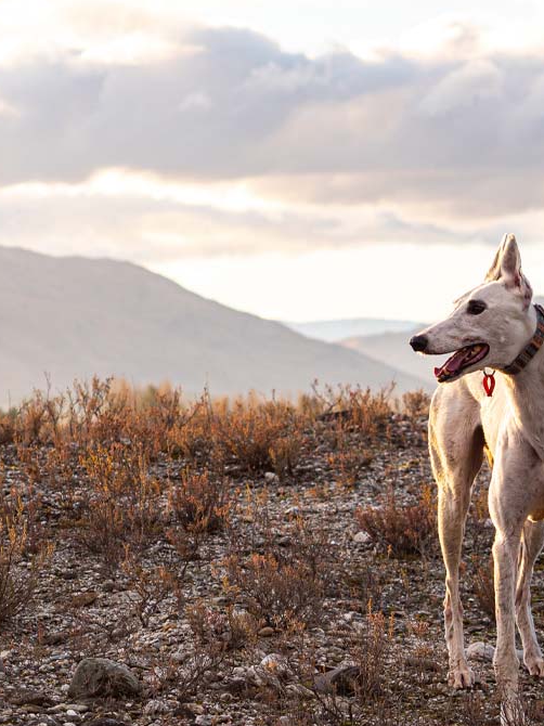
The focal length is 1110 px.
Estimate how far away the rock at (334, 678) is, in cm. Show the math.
Edge pixels: (314, 679), (360, 679)
Actual size: about 24.7 cm
Size in pixels = 360 - 314 = 46 px
Distance from the camera = focal length * actual size / size in pixels = 1110 * 24.7 / 46 = 596.0 cm
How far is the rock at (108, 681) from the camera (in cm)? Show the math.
Edge pixels: (68, 688), (140, 685)
Actual size: about 37.4 cm
Size in pixels = sqrt((140 - 68)^2 + (688 - 685)^2) = 72 px
Distance from the camera = focal length * actual size / size in pixels = 1110 * 37.4 / 72 = 576.6 cm
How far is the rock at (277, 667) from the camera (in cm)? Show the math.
Edge pixels: (263, 657), (290, 673)
Actual size: about 17.8 cm
Size in pixels = sqrt((290 - 263)^2 + (673 - 657)^2) = 31 px
Distance from the camera = focal length * actual size / size in pixels = 1110 * 17.8 / 31 = 637.4 cm
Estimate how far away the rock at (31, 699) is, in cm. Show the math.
Edge pixels: (8, 698), (52, 700)
Actual size: about 22.6 cm
Size in pixels = sqrt((52 - 8)^2 + (700 - 698)^2) = 44 px
Distance from the camera = focal length * actual size / size in pixels = 1110 * 22.6 / 44 = 570.1 cm
